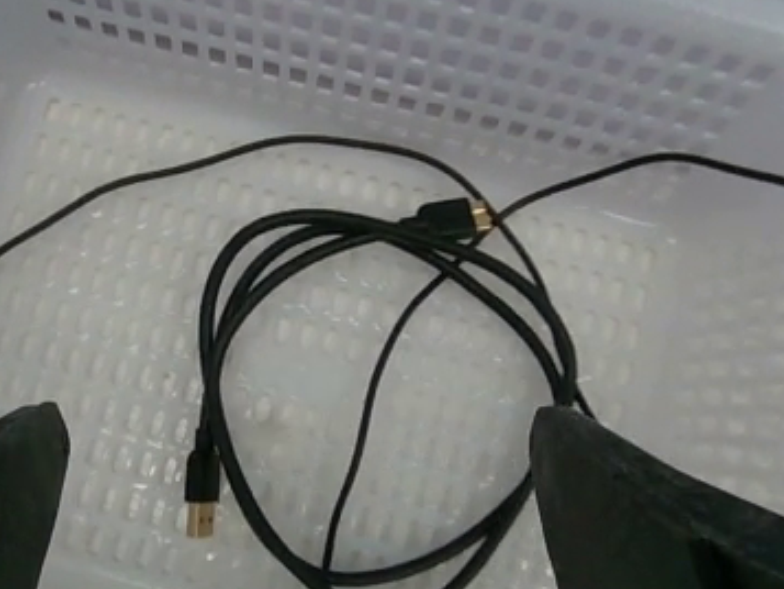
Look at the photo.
Q: left shift needed to align gripper with the basket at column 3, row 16?
A: yep
Q: At what distance from the camera does the basket appear, in inches? Number only.
A: 12.4
